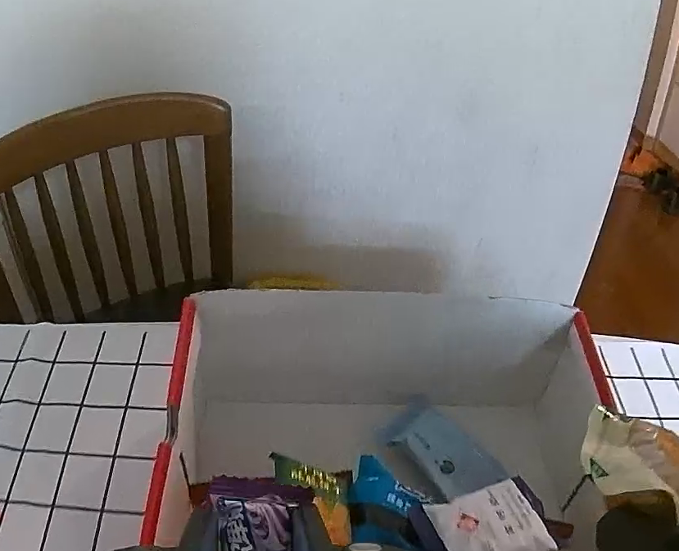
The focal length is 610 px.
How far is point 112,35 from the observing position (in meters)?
0.945

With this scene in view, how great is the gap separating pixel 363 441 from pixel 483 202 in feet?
2.939

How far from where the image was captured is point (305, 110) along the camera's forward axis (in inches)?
42.69

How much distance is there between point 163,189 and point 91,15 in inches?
13.16

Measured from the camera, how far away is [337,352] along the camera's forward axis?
0.436 metres

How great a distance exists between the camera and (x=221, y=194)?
1002mm

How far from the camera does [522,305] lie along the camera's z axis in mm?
417

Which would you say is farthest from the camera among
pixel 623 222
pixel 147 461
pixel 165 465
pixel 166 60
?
pixel 623 222

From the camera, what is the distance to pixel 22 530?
358 millimetres

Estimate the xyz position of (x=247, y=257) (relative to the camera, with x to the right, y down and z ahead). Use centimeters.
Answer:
(-19.0, -3.9, 127.4)

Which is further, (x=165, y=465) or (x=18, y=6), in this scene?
(x=18, y=6)

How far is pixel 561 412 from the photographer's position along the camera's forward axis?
42.6cm

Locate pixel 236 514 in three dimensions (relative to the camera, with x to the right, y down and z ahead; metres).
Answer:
(-0.024, 0.056, 0.136)

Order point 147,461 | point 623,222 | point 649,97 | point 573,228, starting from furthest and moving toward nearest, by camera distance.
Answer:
point 649,97 > point 623,222 > point 573,228 > point 147,461

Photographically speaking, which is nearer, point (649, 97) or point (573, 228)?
point (573, 228)

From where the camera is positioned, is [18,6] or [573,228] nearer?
[18,6]

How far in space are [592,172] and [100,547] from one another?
3.876ft

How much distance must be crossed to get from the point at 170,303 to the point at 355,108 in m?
0.482

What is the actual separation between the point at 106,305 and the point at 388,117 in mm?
610

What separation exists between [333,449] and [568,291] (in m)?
1.148

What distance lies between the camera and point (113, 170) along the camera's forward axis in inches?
36.81

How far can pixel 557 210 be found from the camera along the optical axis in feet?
4.192

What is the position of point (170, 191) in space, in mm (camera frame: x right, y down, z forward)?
(-274, -143, 985)
